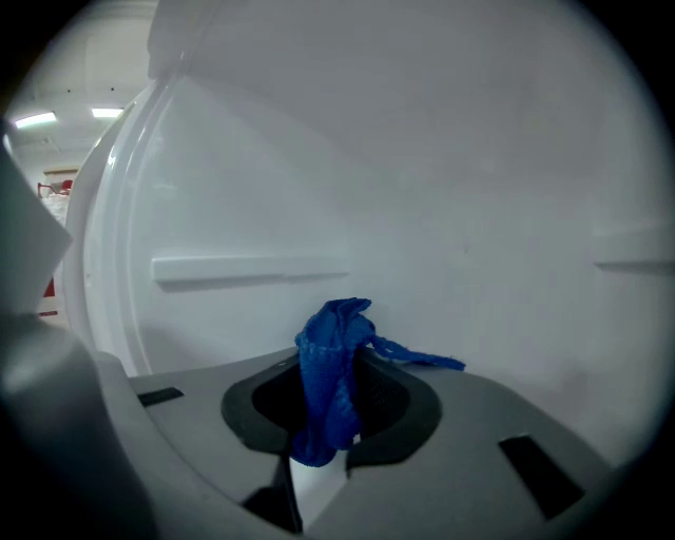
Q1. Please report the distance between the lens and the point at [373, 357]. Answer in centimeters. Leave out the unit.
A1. 8.5

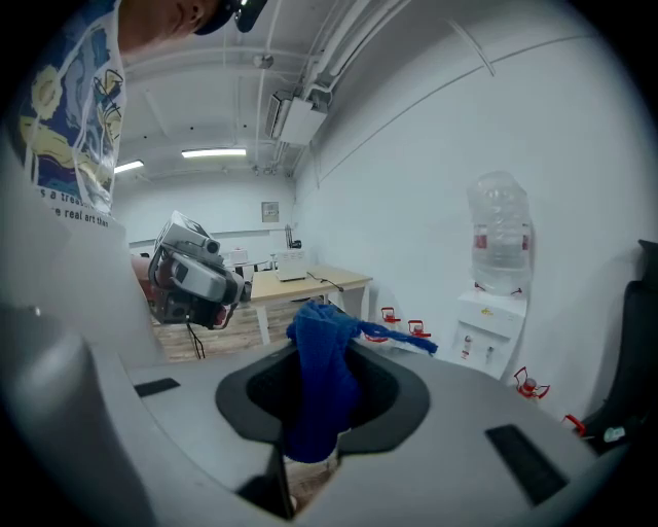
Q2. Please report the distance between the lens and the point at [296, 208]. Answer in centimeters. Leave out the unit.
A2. 409.7

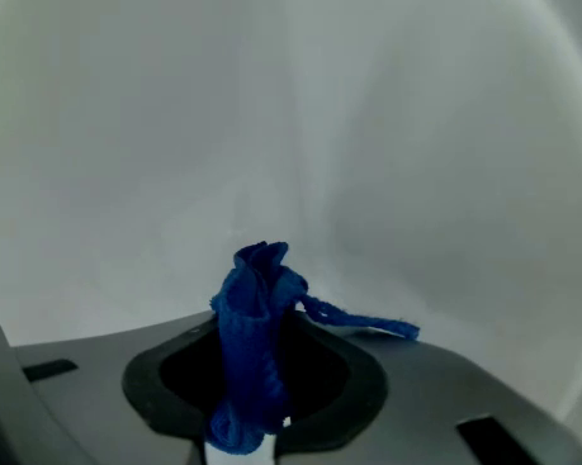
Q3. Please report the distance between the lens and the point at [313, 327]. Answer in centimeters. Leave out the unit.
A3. 8.3

